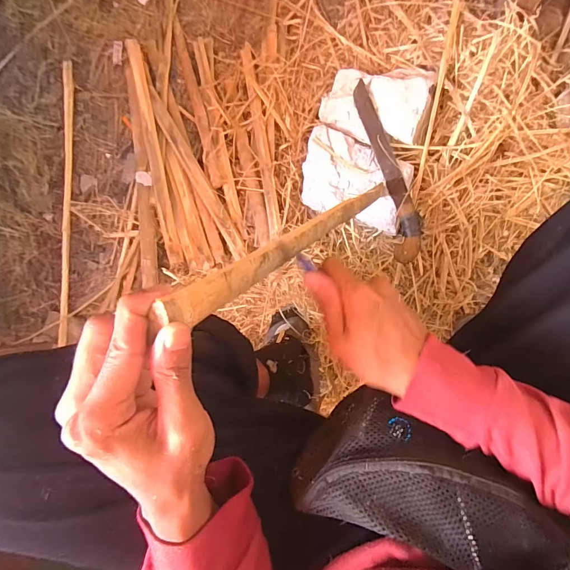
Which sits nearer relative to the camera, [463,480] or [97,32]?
[463,480]

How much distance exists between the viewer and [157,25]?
90.9 cm

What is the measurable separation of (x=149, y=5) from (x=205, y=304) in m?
0.994

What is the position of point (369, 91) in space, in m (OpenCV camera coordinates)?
(0.156, -0.341, 0.658)

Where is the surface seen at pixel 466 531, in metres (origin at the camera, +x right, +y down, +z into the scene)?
(0.127, 0.172, 0.237)

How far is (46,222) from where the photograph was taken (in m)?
0.937

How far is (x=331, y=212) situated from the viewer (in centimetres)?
39.2

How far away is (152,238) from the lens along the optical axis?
33.07 inches

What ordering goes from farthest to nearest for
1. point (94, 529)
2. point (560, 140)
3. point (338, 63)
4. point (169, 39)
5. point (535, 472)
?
1. point (169, 39)
2. point (338, 63)
3. point (560, 140)
4. point (94, 529)
5. point (535, 472)

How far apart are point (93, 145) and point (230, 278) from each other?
0.864 metres

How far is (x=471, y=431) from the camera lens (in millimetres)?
251

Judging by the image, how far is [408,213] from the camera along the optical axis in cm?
60.3

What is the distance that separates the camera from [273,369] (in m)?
0.558

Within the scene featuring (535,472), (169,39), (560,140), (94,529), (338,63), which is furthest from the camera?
(169,39)

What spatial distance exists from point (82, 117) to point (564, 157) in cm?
101.5

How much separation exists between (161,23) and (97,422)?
981 millimetres

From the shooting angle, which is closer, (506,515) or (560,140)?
(506,515)

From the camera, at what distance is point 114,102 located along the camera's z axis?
94.9 cm

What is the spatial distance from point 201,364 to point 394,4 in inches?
31.03

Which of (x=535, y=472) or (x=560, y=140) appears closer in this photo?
(x=535, y=472)

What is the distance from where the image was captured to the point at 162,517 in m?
0.232

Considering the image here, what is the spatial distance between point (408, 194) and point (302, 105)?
0.330 m

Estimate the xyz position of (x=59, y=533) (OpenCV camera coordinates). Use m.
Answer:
(-0.143, 0.163, 0.259)
